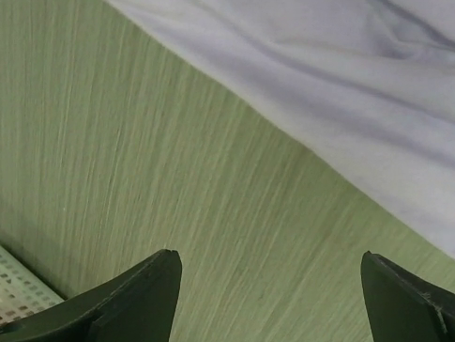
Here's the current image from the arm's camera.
* **the cloth at (434, 95) offset left or right:** Right by 3.6 in.
